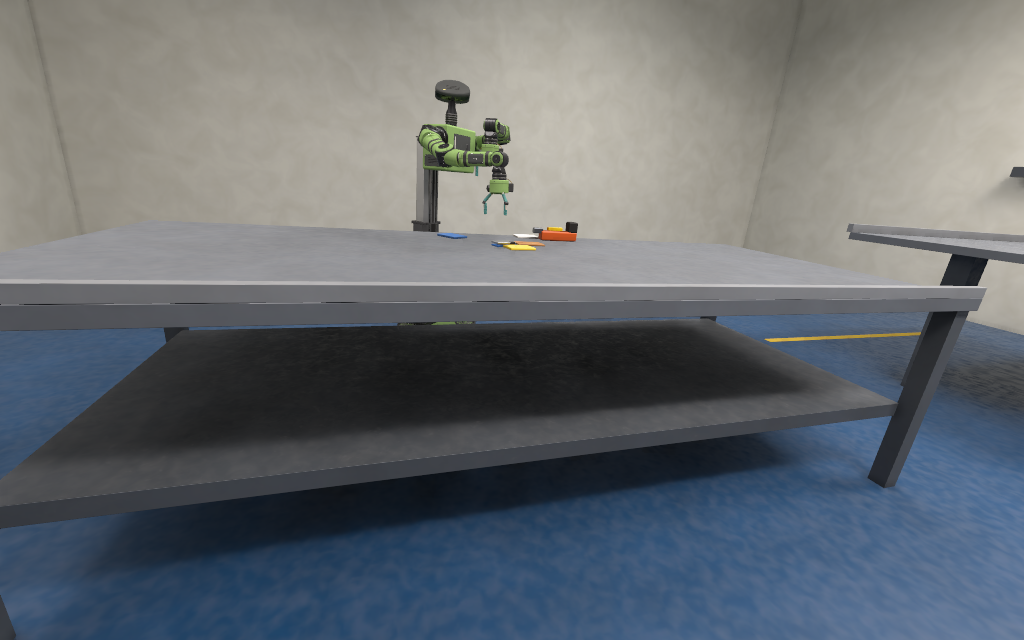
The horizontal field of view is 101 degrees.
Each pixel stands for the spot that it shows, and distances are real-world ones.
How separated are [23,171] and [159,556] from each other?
212.41 inches

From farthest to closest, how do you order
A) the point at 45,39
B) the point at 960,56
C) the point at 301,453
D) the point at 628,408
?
the point at 960,56, the point at 45,39, the point at 628,408, the point at 301,453

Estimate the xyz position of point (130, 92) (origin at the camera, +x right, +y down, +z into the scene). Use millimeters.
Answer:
(-4341, -2589, 4846)

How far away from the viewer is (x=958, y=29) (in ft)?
16.527

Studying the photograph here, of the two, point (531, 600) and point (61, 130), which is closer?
point (531, 600)

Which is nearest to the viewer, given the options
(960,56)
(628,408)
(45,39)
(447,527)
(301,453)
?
(301,453)

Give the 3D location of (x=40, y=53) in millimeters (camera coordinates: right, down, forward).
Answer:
(-5025, -2840, 4539)

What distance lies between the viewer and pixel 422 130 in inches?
82.84

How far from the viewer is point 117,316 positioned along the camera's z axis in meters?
0.813

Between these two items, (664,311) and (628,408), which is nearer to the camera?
(664,311)

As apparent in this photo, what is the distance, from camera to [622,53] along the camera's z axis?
6292 millimetres

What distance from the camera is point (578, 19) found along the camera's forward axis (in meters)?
5.971

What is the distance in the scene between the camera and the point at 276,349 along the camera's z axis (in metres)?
1.821

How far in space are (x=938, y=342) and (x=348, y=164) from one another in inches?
236.24

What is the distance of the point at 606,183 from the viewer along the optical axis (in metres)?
6.865

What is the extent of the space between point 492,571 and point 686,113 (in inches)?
295.37

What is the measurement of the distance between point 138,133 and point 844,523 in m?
7.195

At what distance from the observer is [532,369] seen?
182.9 cm

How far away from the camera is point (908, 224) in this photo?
218.45 inches

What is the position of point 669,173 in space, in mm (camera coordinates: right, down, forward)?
(2638, -2454, 7134)

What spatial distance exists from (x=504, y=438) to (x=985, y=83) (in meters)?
7.111

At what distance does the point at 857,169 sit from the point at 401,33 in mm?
6580

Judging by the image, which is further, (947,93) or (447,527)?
(947,93)
